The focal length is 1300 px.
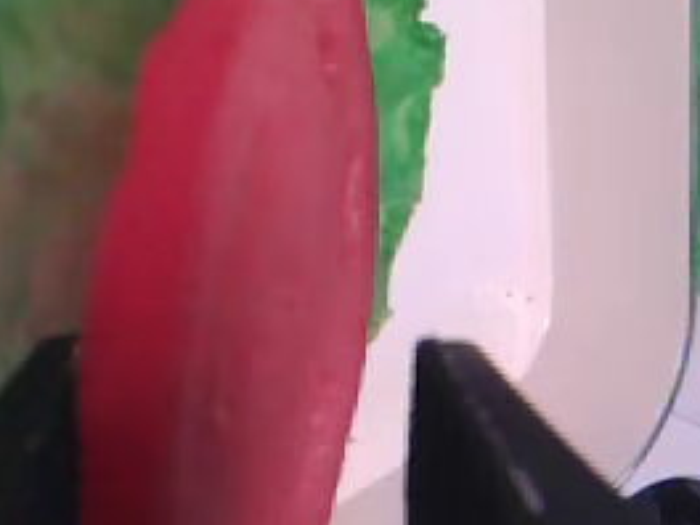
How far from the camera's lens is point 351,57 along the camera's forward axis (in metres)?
0.137

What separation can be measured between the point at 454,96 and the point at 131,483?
14.3cm

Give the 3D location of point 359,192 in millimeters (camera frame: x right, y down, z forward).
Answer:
(1, -8, 144)

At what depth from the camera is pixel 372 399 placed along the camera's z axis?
241mm

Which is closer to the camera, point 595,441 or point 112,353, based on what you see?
point 112,353

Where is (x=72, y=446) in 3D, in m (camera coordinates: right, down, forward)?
(-0.021, 0.014, 0.101)

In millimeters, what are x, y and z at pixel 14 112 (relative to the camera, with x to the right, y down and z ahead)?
(-36, -16, 139)

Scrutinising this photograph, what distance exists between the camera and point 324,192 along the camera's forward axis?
0.435ft

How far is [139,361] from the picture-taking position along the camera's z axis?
0.341 feet

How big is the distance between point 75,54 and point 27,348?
35mm

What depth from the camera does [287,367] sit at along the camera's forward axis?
0.416 ft

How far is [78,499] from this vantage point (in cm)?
10.3

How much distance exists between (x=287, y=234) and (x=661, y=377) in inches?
6.25

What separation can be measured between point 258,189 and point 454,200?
0.432 feet

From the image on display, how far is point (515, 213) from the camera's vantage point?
258 mm

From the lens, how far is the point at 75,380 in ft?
0.348

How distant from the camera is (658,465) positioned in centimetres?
31.6

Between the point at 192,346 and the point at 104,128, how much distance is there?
0.051 metres

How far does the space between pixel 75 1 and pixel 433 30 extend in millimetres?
56

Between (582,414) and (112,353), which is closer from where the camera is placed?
(112,353)
